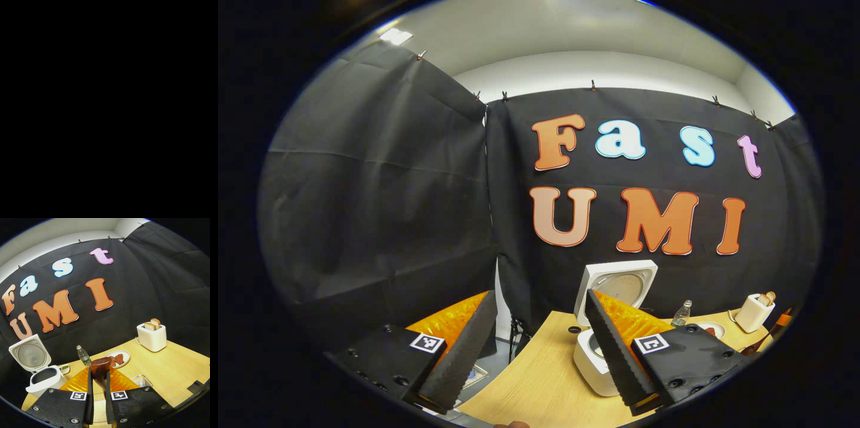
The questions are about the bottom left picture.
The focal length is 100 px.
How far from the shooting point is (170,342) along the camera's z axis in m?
0.51

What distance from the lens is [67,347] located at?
2.593ft

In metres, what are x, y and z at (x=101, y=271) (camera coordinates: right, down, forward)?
(-0.023, -0.509, 0.709)

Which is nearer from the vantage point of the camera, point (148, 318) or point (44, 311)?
point (44, 311)

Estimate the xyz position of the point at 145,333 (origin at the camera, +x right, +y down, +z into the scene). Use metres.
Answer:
(0.256, 0.074, 0.550)

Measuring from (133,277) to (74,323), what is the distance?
0.72 meters

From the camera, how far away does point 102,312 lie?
78.1 centimetres

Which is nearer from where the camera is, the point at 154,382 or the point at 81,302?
the point at 154,382

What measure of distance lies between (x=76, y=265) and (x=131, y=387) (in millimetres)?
924

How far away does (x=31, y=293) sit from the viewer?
62.8cm

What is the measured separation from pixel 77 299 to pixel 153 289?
0.75 meters

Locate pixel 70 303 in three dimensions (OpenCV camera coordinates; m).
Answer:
(-0.282, -0.183, 0.721)

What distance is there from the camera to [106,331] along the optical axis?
2.684 ft

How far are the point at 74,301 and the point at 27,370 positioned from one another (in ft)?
2.32

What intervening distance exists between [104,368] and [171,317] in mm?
919

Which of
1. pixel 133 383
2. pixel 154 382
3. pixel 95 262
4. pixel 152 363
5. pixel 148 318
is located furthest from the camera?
pixel 148 318

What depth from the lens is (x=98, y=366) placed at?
110 mm

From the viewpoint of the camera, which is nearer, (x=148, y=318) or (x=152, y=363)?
(x=152, y=363)

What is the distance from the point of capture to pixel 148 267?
0.73m

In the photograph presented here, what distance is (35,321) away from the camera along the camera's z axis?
68.6 centimetres

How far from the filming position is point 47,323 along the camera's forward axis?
712 millimetres

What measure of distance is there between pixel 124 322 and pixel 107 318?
0.17 meters

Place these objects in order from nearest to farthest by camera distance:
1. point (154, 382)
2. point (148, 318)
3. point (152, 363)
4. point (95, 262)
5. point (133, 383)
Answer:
1. point (133, 383)
2. point (154, 382)
3. point (152, 363)
4. point (95, 262)
5. point (148, 318)
